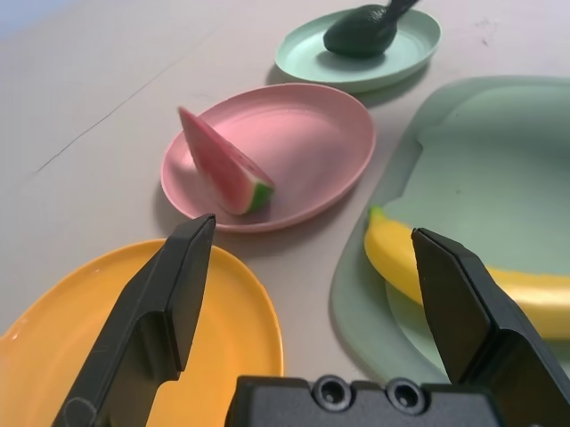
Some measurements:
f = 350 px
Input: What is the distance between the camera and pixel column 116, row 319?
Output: 8cm
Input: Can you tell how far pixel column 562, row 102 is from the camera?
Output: 30cm
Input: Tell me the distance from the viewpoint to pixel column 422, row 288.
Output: 12cm
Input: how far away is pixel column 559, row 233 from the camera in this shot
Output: 22cm
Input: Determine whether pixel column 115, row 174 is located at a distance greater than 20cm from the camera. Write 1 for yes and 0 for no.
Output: 1
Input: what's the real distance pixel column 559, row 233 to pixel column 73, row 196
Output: 42cm
